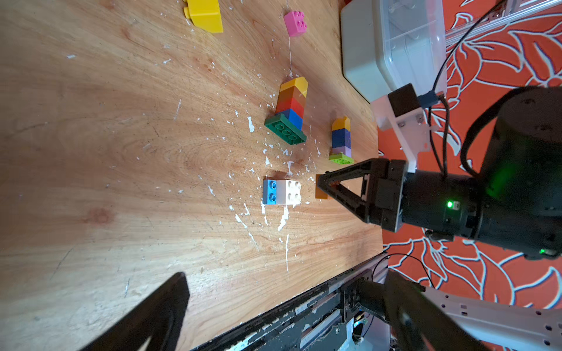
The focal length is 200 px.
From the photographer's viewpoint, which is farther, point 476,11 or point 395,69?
point 476,11

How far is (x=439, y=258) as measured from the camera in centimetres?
63.6

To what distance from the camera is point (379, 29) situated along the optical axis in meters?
0.445

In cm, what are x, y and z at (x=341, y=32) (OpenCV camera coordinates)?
(15.7, -35.1, 53.7)

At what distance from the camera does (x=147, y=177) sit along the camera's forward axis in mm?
170

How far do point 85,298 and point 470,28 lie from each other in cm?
110.4

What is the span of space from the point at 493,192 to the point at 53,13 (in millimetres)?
360

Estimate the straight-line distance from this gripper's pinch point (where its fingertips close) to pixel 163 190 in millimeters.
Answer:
141

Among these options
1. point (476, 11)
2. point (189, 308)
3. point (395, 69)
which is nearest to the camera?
point (189, 308)

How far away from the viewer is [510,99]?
149mm

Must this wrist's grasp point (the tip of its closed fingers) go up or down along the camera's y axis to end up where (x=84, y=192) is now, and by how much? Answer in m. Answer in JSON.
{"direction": "up", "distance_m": 0.035}

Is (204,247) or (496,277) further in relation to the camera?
(496,277)

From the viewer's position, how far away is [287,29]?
34.6 centimetres

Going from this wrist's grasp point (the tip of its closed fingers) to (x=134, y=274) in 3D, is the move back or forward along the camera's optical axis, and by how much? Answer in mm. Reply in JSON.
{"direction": "forward", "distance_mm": 63}

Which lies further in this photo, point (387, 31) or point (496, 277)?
point (496, 277)

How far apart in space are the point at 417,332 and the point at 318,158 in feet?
1.094

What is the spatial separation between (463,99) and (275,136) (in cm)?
76.4

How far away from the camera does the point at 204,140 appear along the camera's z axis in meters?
0.213

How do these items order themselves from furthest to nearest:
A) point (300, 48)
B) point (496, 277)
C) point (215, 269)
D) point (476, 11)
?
point (476, 11) → point (496, 277) → point (300, 48) → point (215, 269)

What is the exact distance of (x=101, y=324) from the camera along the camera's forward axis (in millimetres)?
141

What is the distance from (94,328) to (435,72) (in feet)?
2.393

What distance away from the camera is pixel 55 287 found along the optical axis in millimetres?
126

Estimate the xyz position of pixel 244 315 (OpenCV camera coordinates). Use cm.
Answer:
(-4.7, 16.2, 23.4)

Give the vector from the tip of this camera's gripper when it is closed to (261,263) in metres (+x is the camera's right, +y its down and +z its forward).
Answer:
(-0.029, 0.065, 0.166)

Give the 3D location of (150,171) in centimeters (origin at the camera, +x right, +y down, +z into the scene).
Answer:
(-11.6, 0.1, 17.2)

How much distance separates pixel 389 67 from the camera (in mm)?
457

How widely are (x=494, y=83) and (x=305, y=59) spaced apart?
69.8 cm
